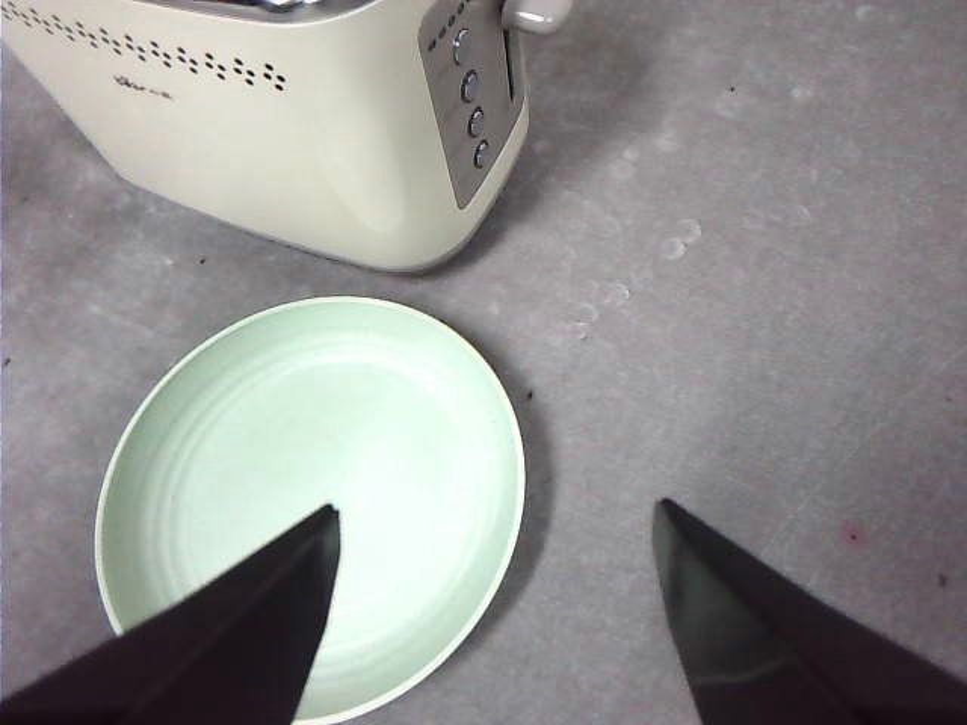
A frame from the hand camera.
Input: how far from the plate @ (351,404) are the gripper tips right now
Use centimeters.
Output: 24.8
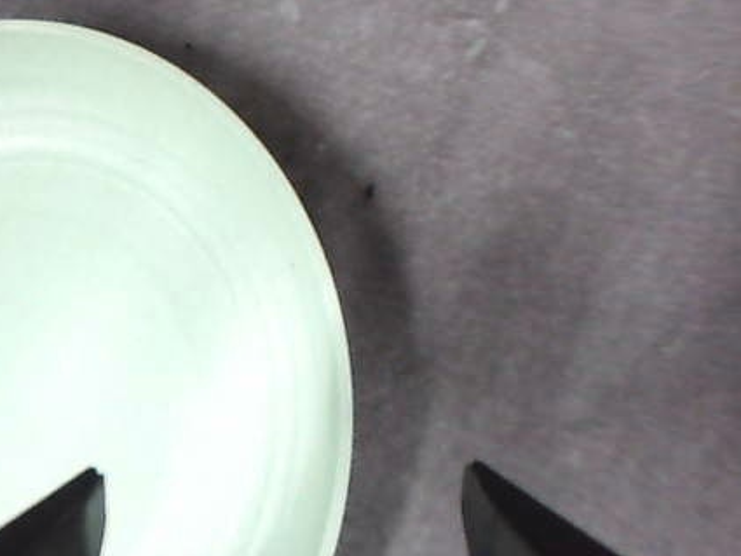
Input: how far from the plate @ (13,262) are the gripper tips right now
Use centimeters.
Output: 13.2
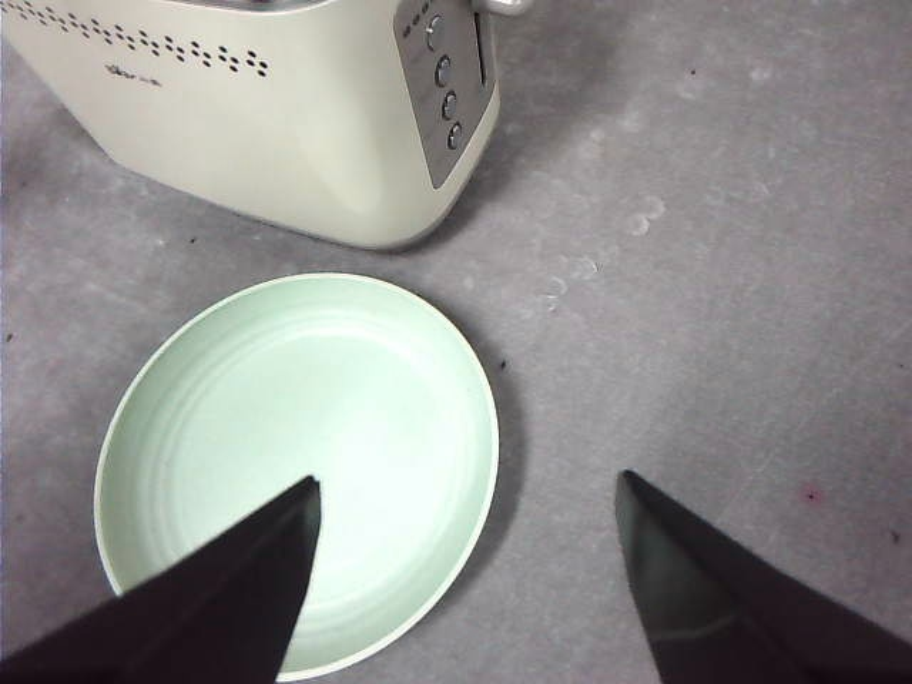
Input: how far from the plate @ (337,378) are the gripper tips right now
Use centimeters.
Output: 24.4
